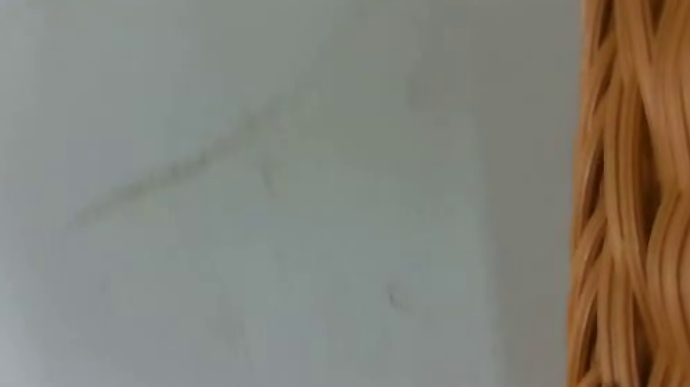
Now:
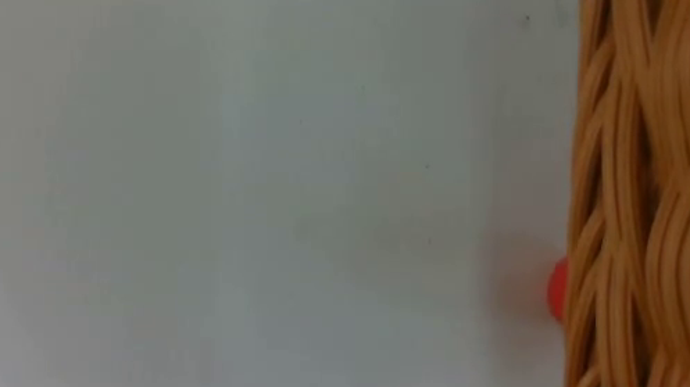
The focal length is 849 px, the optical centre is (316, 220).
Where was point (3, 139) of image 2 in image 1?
out of view
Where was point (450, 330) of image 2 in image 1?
out of view
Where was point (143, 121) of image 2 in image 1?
out of view
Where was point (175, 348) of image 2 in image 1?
out of view
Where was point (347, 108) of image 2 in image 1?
out of view
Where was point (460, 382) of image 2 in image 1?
out of view
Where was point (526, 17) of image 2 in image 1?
out of view
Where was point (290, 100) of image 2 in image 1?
out of view
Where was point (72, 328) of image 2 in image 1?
out of view
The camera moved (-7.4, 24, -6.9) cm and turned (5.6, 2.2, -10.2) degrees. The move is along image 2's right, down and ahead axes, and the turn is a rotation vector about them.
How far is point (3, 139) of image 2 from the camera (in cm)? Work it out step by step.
Same point in image 1: out of view, so can't triangulate
Depth by eye ≈ 24.6 cm
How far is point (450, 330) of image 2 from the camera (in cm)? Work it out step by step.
Same point in image 1: out of view, so can't triangulate
Depth by eye ≈ 29.2 cm
